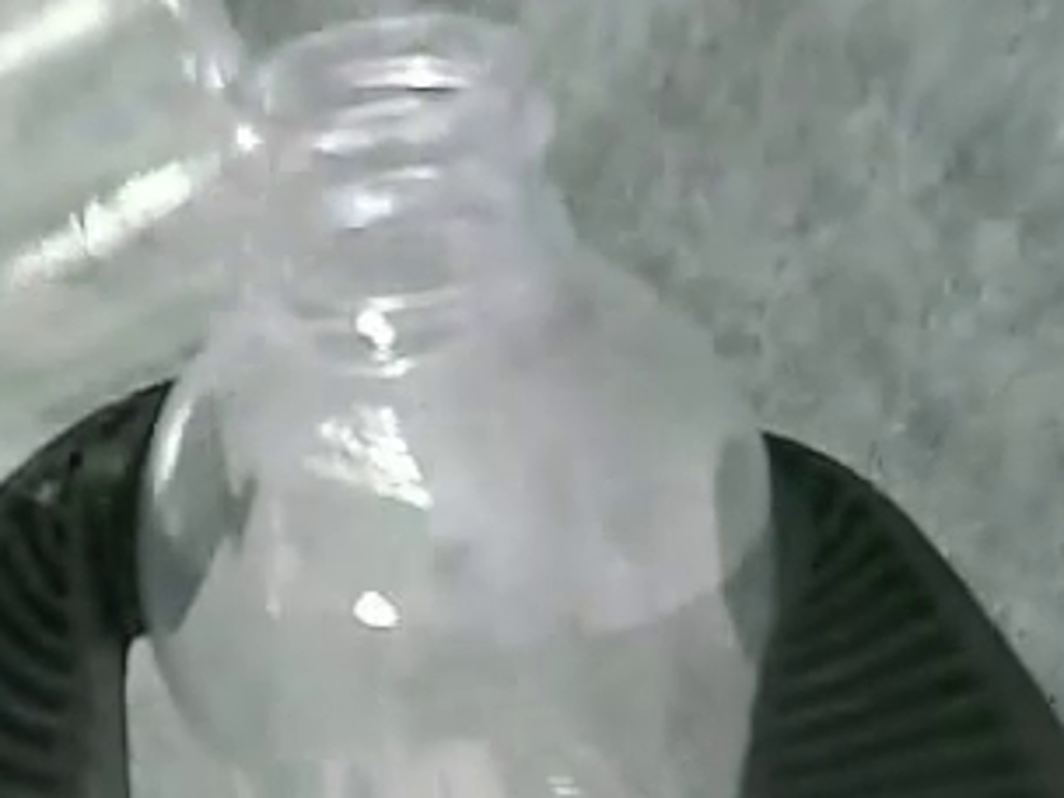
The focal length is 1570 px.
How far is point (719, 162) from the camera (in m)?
0.171
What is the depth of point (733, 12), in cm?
16.9
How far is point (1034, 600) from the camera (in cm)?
18.2
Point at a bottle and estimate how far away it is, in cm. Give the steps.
Location: (453, 533)
Edge pixels: (145, 526), (764, 526)
Apparent size = 764 - 145 = 619 px
Real size ≈ 4.7 cm
Depth = focal length × real size / apparent size = 1570 × 4.7 / 619 = 11.9 cm
